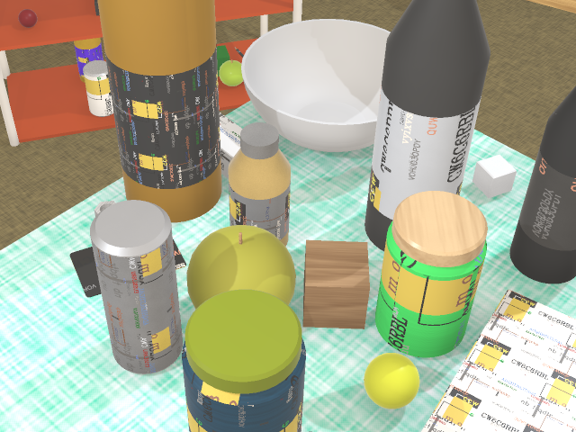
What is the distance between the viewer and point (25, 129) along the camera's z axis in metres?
2.009

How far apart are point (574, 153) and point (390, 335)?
0.190m

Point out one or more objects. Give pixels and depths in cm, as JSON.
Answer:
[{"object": "block", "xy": [494, 175], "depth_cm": 76.9}, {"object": "jar", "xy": [430, 273], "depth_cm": 58.4}]

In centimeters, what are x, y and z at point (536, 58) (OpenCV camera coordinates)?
(66.7, -42.1, 229.2)

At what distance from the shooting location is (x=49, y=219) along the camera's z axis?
1805 millimetres

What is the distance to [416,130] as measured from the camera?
63.6 cm

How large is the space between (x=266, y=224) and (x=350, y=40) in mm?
275

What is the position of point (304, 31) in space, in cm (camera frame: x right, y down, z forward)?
(1.7, -18.8, 87.6)

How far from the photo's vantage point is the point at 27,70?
2.196m

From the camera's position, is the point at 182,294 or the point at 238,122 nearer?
the point at 182,294

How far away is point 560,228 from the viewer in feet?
2.192

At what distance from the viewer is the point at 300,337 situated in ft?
1.568

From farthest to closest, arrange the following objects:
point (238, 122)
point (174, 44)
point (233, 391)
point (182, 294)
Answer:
point (238, 122) > point (182, 294) > point (174, 44) > point (233, 391)

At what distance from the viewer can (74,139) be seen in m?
2.000

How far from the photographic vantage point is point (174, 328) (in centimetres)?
61.7

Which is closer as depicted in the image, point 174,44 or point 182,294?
point 174,44

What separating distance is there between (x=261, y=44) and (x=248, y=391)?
0.467 metres

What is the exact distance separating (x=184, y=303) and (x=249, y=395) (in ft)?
0.751
